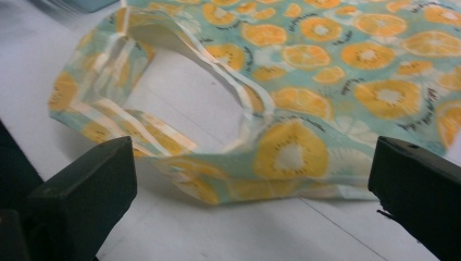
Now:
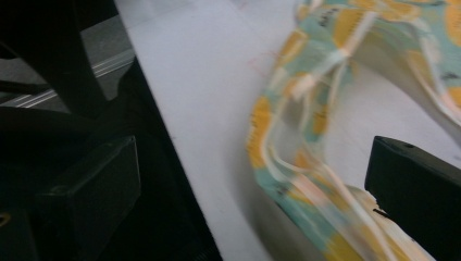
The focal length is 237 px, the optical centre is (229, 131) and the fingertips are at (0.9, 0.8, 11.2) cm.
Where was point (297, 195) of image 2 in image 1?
[70, 111]
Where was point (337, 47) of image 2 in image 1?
[117, 32]
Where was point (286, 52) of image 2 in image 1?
[82, 41]
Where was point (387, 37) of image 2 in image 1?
[165, 25]
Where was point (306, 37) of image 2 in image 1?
[96, 30]
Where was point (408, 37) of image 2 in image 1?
[170, 21]
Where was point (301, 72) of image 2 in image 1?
[97, 53]
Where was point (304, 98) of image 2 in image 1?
[103, 69]
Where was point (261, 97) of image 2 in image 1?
[63, 71]
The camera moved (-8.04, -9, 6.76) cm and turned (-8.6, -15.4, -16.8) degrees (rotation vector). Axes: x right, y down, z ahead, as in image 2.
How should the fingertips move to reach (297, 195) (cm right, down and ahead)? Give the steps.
Match in image 1: (70, 111)
Lens distortion: small
Without the rotation = (70, 111) rotated by (8.6, 15.4, 16.8) degrees = (161, 47)
Shift in y = 47 - 195 = -148 px
Pixels from centre = 47 - 131 = -84 px
Depth = (focal length * move down - pixels from centre * move ahead) / shift = (237 * (-9) - (-84) * 6.76) / (-148) = (-2133 - (-567.84)) / (-148) = -1565.16 / (-148) = 10.6 cm
Right of the camera = (x - centre x) * depth / focal length = (297 - 229) * 10.6 / 237 = 3.0 cm
Down from the camera = (y - centre y) * depth / focal length = (195 - 131) * 10.6 / 237 = 2.9 cm
From the fingertips = (right, down, depth) - fingertips = (3.0, 2.9, 10.6) - (0.9, 0.8, 11.2) = (2.1, 2.1, -0.6) cm
Between the fingers? maybe
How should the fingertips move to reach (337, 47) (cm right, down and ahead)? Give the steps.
Match in image 1: (117, 32)
Lens distortion: small
Without the rotation = (117, 32) rotated by (8.6, 15.4, 16.8) degrees = (219, -24)
Shift in x = 219 - 337 = -118 px
Pixels from centre = 219 - 229 = -10 px
Depth = (focal length * move right - pixels from centre * move ahead) / shift = (237 * (-8.04) - (-10) * 6.76) / (-118) = (-1905.48 - (-67.6)) / (-118) = -1837.88 / (-118) = 15.6 cm
Right of the camera = (x - centre x) * depth / focal length = (337 - 229) * 15.6 / 237 = 7.1 cm
Down from the camera = (y - centre y) * depth / focal length = (47 - 131) * 15.6 / 237 = -5.5 cm
From the fingertips = (right, down, depth) - fingertips = (7.1, -5.5, 15.6) - (0.9, 0.8, 11.2) = (6.2, -6.3, 4.4) cm
Between the fingers? no
